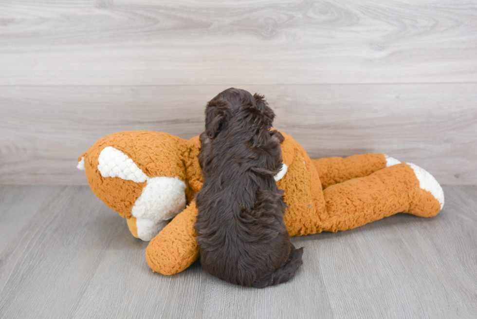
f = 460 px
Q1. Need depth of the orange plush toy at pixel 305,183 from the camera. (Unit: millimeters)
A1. roughly 633 mm

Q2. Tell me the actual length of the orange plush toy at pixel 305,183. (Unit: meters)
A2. roughly 0.480 m

